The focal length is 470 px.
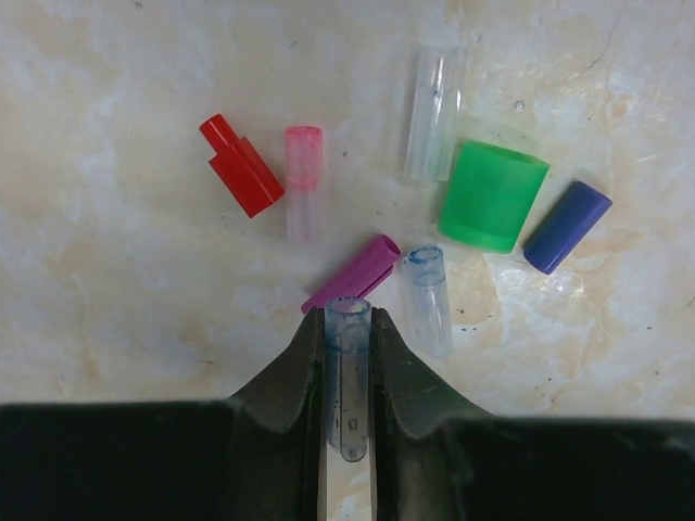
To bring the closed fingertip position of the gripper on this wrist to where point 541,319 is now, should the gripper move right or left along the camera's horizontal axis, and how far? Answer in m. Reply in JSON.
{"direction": "right", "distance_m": 0.071}

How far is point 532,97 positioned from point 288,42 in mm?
77

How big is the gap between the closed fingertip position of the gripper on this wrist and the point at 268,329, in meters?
0.055

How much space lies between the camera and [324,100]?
0.152 meters

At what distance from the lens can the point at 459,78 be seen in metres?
0.140

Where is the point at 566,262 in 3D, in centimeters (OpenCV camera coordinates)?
(7.6, 0.1, 16.3)

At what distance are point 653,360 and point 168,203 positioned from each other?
7.51 inches

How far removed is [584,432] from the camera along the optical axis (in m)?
0.033

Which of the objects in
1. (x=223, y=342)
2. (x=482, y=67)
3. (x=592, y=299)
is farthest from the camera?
(x=223, y=342)

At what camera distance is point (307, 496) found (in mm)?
63

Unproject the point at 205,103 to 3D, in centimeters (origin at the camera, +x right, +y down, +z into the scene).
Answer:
(-4.8, -5.3, 15.7)

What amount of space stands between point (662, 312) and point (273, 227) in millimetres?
143

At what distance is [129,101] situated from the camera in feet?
0.528

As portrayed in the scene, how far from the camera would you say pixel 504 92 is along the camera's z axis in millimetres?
143

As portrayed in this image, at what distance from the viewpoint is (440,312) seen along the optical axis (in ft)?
0.574

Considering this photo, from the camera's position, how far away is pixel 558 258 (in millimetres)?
153

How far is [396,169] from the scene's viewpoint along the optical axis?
0.158 m

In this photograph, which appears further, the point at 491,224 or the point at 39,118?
the point at 39,118

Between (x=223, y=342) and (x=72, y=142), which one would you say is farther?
(x=223, y=342)

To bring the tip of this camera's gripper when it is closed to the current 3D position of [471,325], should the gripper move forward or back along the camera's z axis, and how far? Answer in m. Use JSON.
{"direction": "forward", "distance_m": 0.029}

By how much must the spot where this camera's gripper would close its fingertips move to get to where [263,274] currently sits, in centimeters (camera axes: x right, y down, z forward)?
(-3.4, -1.4, 3.3)

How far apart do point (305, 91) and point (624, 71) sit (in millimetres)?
96

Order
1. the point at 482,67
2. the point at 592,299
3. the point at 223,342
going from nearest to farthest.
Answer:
the point at 482,67 → the point at 592,299 → the point at 223,342

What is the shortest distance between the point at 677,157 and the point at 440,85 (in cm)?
7.7

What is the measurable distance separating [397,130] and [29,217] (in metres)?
0.149

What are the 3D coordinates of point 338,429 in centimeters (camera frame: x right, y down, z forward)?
(-0.2, 4.4, 12.2)
